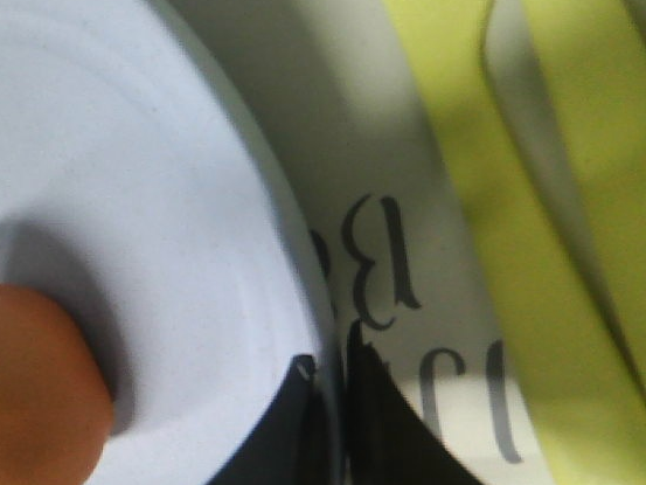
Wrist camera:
From the camera's viewpoint, the farther of the spot at (581, 423) and the spot at (25, 256) is the spot at (25, 256).
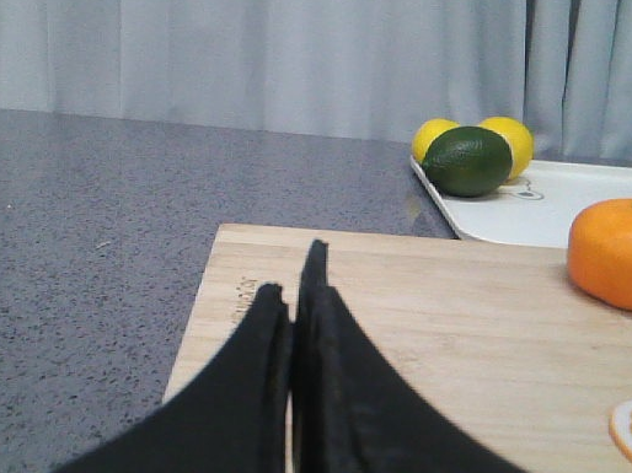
From the camera's viewpoint, the farther of the spot at (145, 356) and the spot at (173, 97) is the spot at (173, 97).
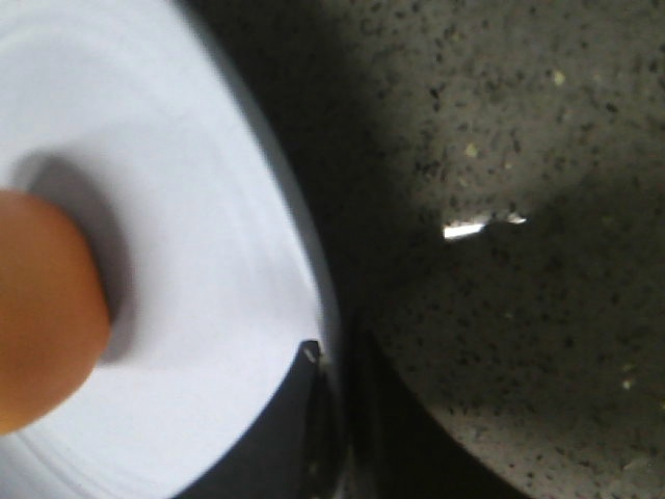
From the camera's viewpoint, the farther of the spot at (189, 311) and the spot at (635, 416) is the spot at (189, 311).
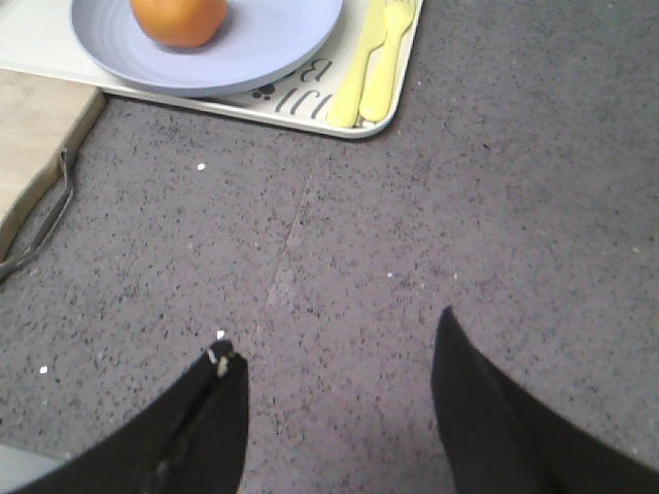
From the camera's viewpoint, the farther of the spot at (558, 466) and the spot at (388, 265) is the spot at (388, 265).
